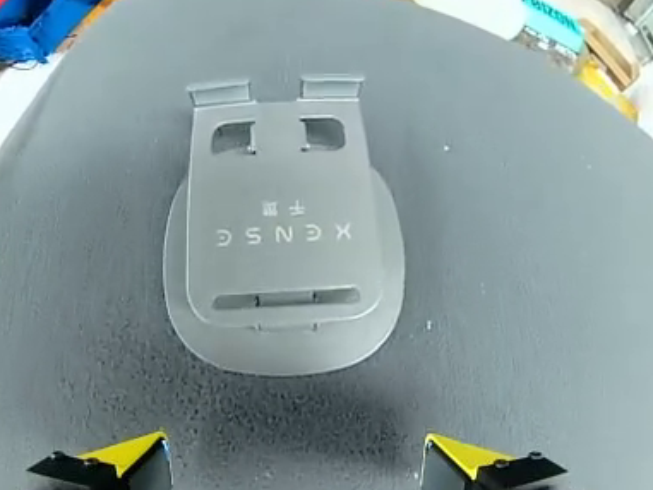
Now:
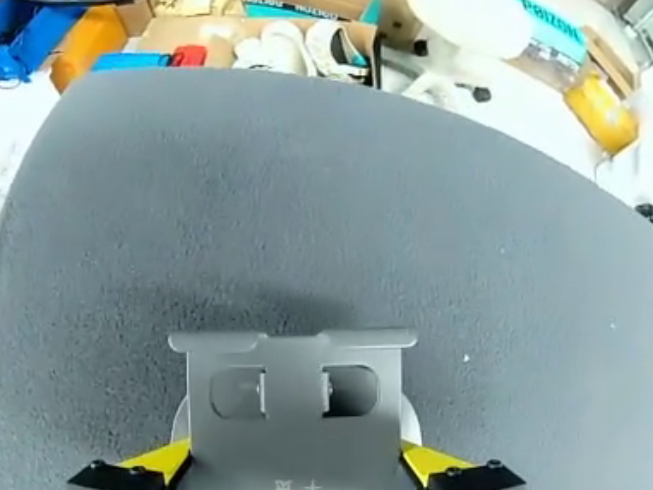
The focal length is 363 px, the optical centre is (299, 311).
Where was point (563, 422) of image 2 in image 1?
[556, 229]
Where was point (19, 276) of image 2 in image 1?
[63, 103]
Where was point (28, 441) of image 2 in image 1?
[35, 230]
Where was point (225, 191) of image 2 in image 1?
[243, 36]
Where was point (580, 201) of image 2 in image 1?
[538, 69]
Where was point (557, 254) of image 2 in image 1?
[521, 96]
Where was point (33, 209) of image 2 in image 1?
[84, 62]
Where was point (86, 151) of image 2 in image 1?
[134, 25]
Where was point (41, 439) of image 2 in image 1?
[49, 224]
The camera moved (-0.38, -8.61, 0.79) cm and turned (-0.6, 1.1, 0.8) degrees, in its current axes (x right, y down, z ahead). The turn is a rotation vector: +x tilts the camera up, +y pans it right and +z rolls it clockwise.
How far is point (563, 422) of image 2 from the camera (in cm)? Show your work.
Match in image 1: (556, 229)
Lens distortion: too large to triangulate
Estimated depth: about 11.9 cm
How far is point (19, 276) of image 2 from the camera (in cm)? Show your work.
Match in image 1: (63, 103)
Lens distortion: too large to triangulate
Estimated depth: about 11.5 cm
